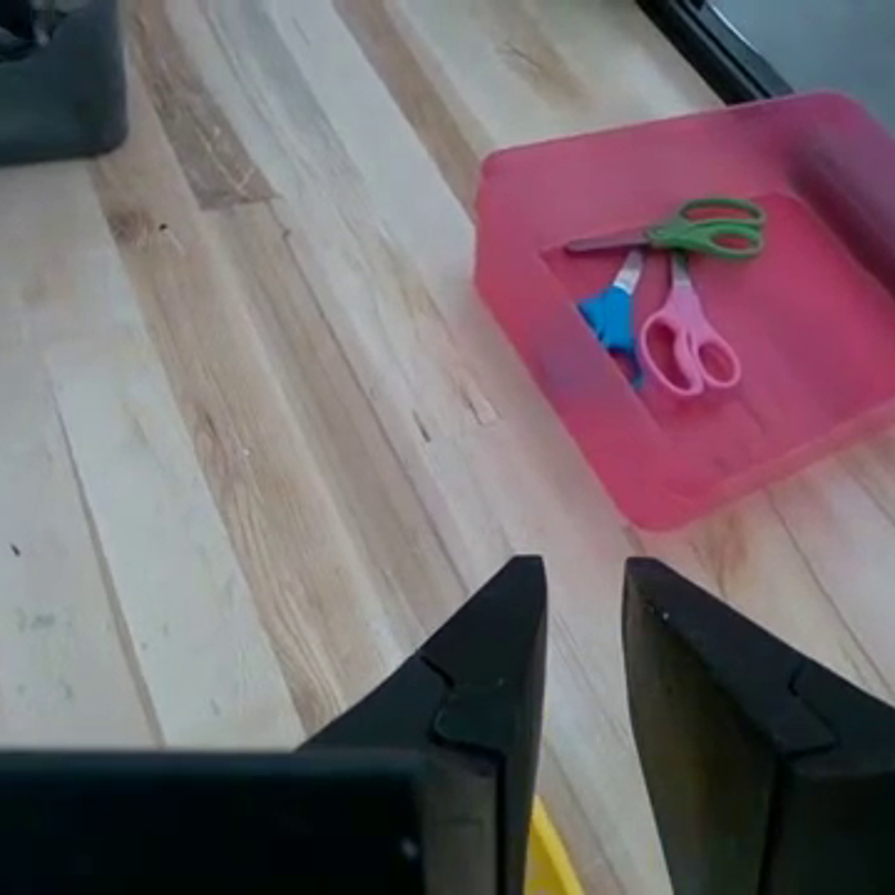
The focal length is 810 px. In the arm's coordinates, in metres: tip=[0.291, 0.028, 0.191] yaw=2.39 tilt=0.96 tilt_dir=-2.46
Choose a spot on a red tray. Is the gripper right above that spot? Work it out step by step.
Red tray: at (883, 307)
Going straight down, the gripper lands at: (421, 832)
Offset right in the image ~ 0.255 m
Offset up in the image ~ 0.291 m
Image right, in the arm's axes = (cos(yaw), sin(yaw)) = (cos(2.39), sin(2.39)) = (-0.731, 0.683)
Image up, in the arm's axes = (-sin(yaw), cos(yaw)) = (-0.683, -0.731)
Move = offset right * image right + offset up * image up = 0.255 * (-0.731, 0.683) + 0.291 * (-0.683, -0.731) = (-0.385, -0.039) m
Goal = tip + move = (0.291, 0.028) + (-0.385, -0.039) = (-0.094, -0.011) m
Distance to move = sqrt((-0.385)**2 + (-0.039)**2) = 0.387 m
Lined up (within 0.02 m)? 0.387 >= 0.02, so no
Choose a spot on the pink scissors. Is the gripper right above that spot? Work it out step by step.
Pink scissors: at (699, 369)
Going straight down, the gripper lands at: (421, 832)
Offset right in the image ~ 0.123 m
Offset up in the image ~ 0.212 m
Image right, in the arm's axes = (cos(yaw), sin(yaw)) = (cos(2.39), sin(2.39)) = (-0.731, 0.683)
Image up, in the arm's axes = (-sin(yaw), cos(yaw)) = (-0.683, -0.731)
Move = offset right * image right + offset up * image up = 0.123 * (-0.731, 0.683) + 0.212 * (-0.683, -0.731) = (-0.235, -0.071) m
Goal = tip + move = (0.291, 0.028) + (-0.235, -0.071) = (0.056, -0.043) m
Distance to move = sqrt((-0.235)**2 + (-0.071)**2) = 0.245 m
Lined up (within 0.02 m)? 0.245 >= 0.02, so no
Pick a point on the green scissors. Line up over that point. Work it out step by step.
Green scissors: at (712, 227)
Going straight down, the gripper lands at: (421, 832)
Offset right in the image ~ 0.144 m
Offset up in the image ~ 0.318 m
Image right, in the arm's axes = (cos(yaw), sin(yaw)) = (cos(2.39), sin(2.39)) = (-0.731, 0.683)
Image up, in the arm's axes = (-sin(yaw), cos(yaw)) = (-0.683, -0.731)
Move = offset right * image right + offset up * image up = 0.144 * (-0.731, 0.683) + 0.318 * (-0.683, -0.731) = (-0.322, -0.134) m
Goal = tip + move = (0.291, 0.028) + (-0.322, -0.134) = (-0.031, -0.106) m
Distance to move = sqrt((-0.322)**2 + (-0.134)**2) = 0.349 m
Already lined up (within 0.02 m)? 0.349 >= 0.02, so no
